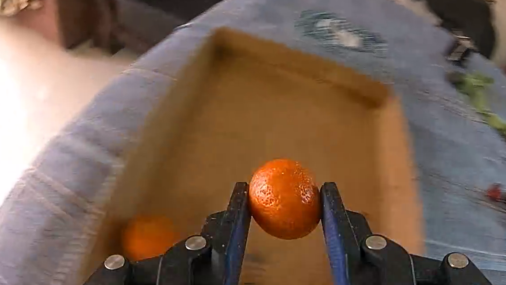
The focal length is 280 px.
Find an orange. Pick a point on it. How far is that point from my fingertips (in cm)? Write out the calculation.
Where the fingertips would meet: pixel (285, 190), depth ≈ 13.1 cm
Orange: pixel (283, 191), depth ≈ 10.6 cm
Forward = object depth − fingertip depth = 10.6 − 13.1 = -2.5 cm
Right of the fingertips ≈ -0.1 cm
Down from the fingertips ≈ -0.6 cm
Distance = √(forward² + right² + down²) = √((-2.5)² + (-0.1)² + (-0.6)²) = 2.6 cm
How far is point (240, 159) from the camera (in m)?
0.215
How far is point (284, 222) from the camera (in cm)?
10.3
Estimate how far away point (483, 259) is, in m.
0.217
